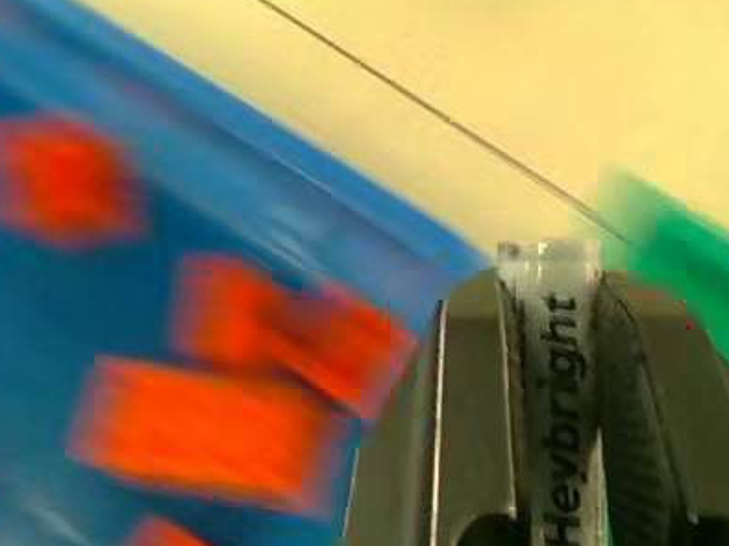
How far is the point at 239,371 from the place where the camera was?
22.3cm

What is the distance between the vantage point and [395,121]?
28.0cm

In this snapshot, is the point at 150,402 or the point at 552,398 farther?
the point at 150,402

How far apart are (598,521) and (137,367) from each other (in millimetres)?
170

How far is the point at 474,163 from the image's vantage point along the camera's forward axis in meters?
0.272

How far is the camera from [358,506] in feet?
0.204

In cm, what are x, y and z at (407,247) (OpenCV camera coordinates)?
(1.2, -0.7, 19.8)

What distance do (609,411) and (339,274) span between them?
149mm

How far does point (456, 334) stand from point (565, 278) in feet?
0.061

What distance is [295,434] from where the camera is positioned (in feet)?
0.708

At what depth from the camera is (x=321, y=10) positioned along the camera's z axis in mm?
302

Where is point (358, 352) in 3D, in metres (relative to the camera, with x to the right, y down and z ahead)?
(-0.001, 0.024, 0.223)

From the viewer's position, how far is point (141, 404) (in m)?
0.222

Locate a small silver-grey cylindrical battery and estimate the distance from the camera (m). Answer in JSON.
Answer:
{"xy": [559, 428], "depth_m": 0.086}

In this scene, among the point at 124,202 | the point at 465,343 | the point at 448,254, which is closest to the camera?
the point at 465,343

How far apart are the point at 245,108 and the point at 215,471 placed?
10.4cm

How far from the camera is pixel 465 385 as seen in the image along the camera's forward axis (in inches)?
2.73

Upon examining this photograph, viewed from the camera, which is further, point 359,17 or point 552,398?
point 359,17
